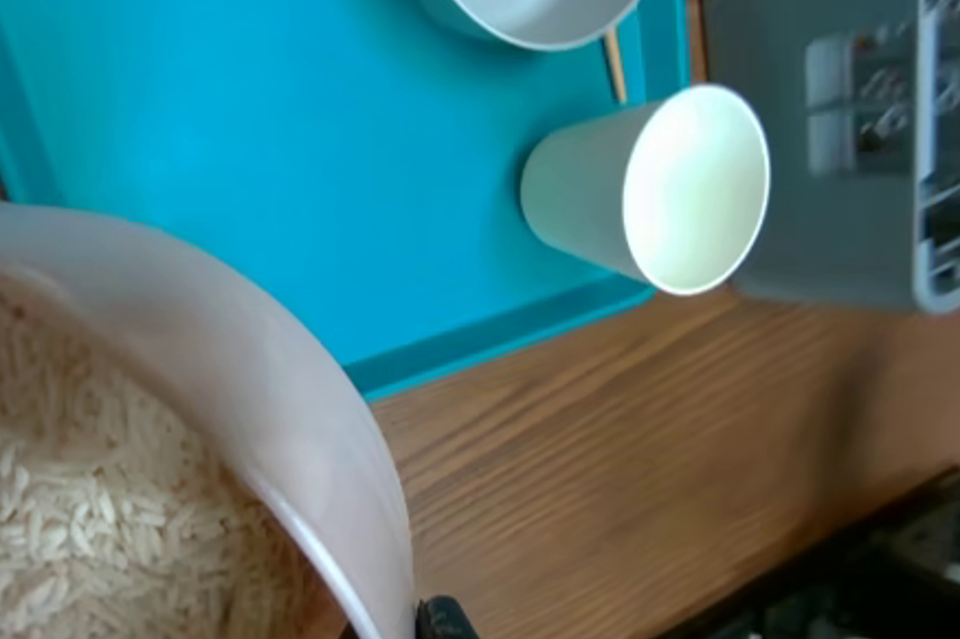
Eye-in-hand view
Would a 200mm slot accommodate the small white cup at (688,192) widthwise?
yes
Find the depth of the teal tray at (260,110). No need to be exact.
279mm
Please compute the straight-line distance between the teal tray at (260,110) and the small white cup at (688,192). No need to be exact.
183mm
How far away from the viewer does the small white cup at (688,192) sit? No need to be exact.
309mm
